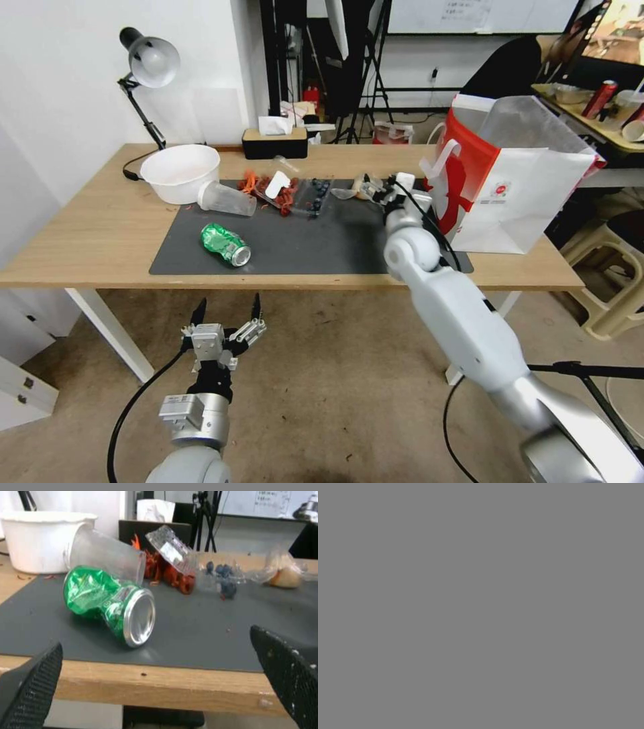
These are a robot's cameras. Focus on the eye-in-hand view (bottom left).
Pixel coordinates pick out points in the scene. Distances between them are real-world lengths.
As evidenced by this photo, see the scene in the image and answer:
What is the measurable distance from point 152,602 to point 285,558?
1.332ft

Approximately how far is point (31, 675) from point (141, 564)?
358 millimetres

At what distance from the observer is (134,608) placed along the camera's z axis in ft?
0.829

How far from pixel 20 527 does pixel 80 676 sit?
32.9cm

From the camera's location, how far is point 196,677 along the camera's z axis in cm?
24.2

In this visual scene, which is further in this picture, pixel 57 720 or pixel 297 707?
pixel 57 720

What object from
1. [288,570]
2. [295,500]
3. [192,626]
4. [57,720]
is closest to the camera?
[192,626]

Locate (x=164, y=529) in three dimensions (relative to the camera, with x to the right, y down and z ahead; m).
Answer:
(0.012, -0.152, 0.582)

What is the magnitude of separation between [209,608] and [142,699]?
0.213 metres

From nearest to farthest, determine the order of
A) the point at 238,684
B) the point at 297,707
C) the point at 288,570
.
the point at 297,707, the point at 238,684, the point at 288,570

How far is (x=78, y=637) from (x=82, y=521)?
0.265 metres

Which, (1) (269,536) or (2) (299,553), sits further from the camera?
(1) (269,536)

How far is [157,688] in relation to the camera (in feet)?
0.740

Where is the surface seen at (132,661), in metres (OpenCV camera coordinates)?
(-0.030, 0.043, 0.250)

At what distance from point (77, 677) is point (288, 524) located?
3.145 m

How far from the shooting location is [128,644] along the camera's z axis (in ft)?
0.855

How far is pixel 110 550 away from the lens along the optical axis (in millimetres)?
420

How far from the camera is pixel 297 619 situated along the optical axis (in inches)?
15.70

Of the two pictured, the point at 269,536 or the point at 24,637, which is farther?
the point at 269,536

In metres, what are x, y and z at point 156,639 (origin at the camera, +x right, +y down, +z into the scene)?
(-0.004, 0.029, 0.295)

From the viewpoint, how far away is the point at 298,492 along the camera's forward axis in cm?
253.7

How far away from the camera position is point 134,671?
0.239 m

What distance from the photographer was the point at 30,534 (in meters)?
0.430
